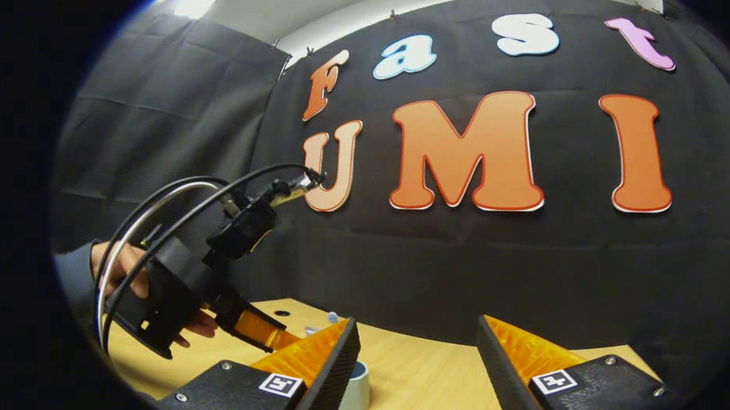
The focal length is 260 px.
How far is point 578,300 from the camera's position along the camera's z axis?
325mm

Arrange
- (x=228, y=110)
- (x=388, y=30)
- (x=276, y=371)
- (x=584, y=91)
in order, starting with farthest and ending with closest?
1. (x=228, y=110)
2. (x=388, y=30)
3. (x=584, y=91)
4. (x=276, y=371)

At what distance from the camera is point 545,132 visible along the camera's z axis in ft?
1.306

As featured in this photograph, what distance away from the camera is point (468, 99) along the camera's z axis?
1.695ft

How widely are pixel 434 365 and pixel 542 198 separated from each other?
0.447m

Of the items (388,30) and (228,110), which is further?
(228,110)

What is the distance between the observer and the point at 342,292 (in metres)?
0.723

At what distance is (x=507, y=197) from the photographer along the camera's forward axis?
448 millimetres

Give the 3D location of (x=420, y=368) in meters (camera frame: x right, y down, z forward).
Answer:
(0.090, 0.364, 0.380)

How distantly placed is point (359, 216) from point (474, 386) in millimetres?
555

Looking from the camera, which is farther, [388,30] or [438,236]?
[388,30]

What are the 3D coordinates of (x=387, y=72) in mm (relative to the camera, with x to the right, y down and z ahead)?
(49, -490, 705)

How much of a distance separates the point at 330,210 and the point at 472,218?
0.444 m

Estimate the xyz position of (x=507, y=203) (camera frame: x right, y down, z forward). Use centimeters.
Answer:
(28.8, -0.6, 44.6)

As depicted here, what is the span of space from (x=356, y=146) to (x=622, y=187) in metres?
0.702

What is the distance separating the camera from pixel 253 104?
1.027m

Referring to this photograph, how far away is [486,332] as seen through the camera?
0.347 feet

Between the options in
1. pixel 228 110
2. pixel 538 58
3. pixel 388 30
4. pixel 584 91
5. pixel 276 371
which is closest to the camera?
pixel 276 371

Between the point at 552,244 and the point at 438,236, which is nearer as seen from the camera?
the point at 552,244

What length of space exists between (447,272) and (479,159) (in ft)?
0.979

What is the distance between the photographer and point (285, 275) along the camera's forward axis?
36.40 inches

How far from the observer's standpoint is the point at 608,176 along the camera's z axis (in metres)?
0.306

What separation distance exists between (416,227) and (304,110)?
0.753m
